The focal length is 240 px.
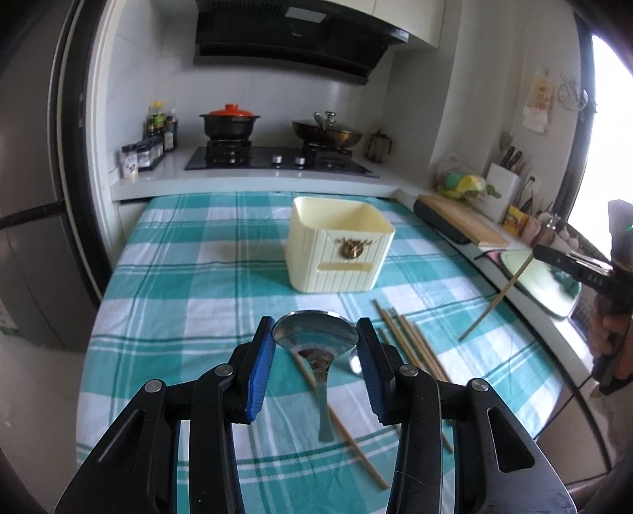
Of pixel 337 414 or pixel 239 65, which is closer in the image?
pixel 337 414

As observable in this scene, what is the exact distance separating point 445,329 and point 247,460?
38.2cm

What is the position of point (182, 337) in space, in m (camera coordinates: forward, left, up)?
(0.294, 0.183, -0.106)

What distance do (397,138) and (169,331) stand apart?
131.3 cm

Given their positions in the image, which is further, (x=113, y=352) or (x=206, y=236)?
(x=206, y=236)

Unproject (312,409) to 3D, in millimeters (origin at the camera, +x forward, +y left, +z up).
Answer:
(252, 2, -174)

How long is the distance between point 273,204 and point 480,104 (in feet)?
3.485

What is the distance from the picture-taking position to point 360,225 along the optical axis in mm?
481

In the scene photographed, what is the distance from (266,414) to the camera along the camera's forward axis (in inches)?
9.29

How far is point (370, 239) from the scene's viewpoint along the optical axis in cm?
37.3

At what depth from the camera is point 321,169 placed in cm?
89.1

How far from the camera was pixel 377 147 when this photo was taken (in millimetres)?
1234

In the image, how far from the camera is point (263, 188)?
733 millimetres

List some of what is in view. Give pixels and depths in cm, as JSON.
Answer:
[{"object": "spoon", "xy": [315, 339], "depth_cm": 10.2}, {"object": "checked tablecloth", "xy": [178, 276], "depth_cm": 38.6}]

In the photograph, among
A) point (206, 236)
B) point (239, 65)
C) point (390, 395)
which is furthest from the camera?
point (239, 65)

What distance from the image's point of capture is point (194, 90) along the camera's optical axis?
860 millimetres

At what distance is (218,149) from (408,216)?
0.755 meters

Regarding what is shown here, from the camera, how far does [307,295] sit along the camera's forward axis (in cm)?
41.3
